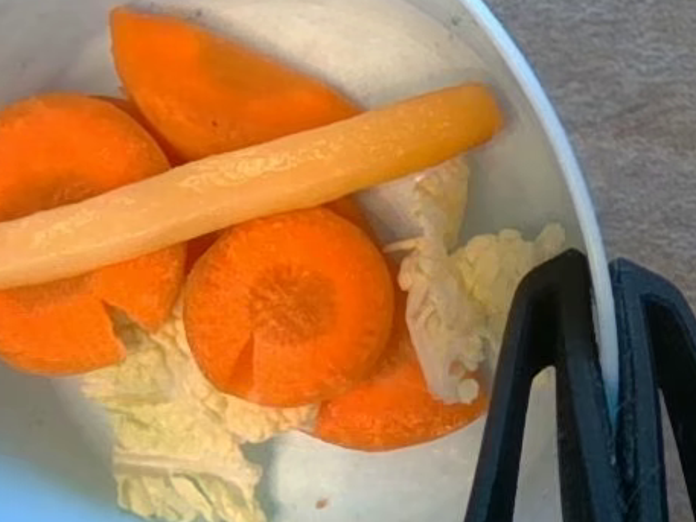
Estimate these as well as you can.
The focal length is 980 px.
Operator: At what distance from the camera does the scraps at (229, 257) appear?
A) 14 cm
B) 7 cm
C) 10 cm
Robot: A) 14 cm
Operator: Estimate how far from the lens the surface at (366, 17) is.
A) 15 cm
B) 6 cm
C) 3 cm
D) 9 cm
Robot: A) 15 cm
Operator: The surface at (58, 346): less than 7 cm from camera?
A) No
B) Yes
Robot: A) No
Operator: Please compute the straight-line distance between the surface at (366, 17) and the scraps at (229, 257).
A) 8 cm
B) 4 cm
Robot: B) 4 cm
